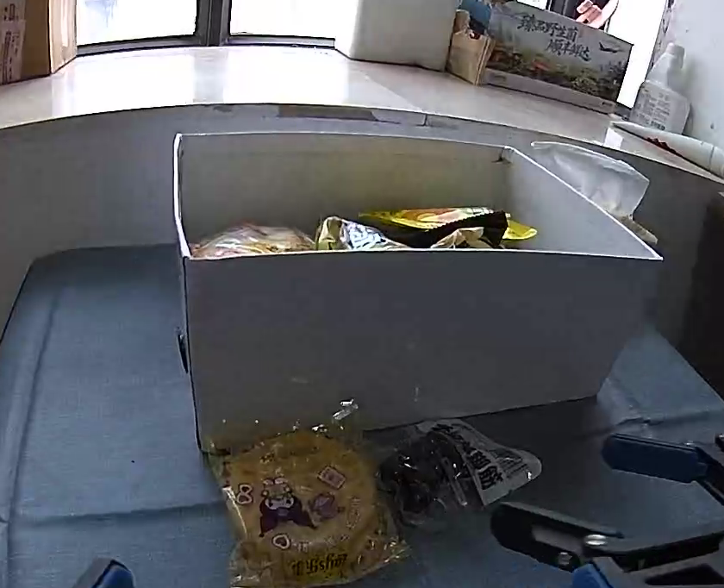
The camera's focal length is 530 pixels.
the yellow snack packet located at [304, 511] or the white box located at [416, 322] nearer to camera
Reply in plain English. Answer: Looking at the yellow snack packet located at [304, 511] and the white box located at [416, 322], what sits nearer the lens is the yellow snack packet.
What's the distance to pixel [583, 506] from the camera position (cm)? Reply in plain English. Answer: The distance between the lens and pixel [583, 506] is 27.5 cm.
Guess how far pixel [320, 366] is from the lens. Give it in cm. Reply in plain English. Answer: Pixel [320, 366] is at a depth of 26.3 cm.
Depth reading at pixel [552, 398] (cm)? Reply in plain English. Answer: The camera's distance to pixel [552, 398] comes out to 34.7 cm.
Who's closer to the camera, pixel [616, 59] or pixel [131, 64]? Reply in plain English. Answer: Between pixel [616, 59] and pixel [131, 64], the lens is nearest to pixel [131, 64].
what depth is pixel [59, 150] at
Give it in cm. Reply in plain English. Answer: The camera sees pixel [59, 150] at a depth of 40.0 cm.
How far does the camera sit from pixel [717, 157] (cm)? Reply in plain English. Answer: In camera coordinates, pixel [717, 157] has a depth of 66.9 cm.
